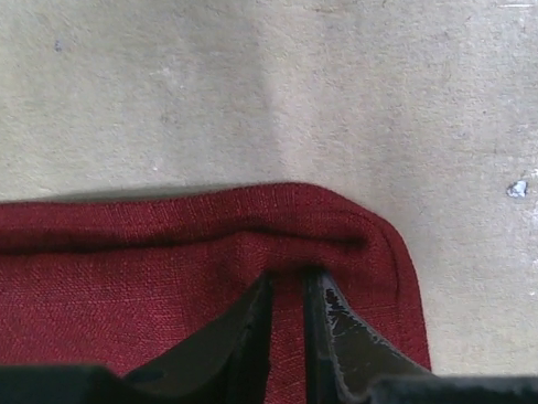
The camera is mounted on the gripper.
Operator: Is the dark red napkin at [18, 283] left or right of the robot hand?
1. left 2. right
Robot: 1.
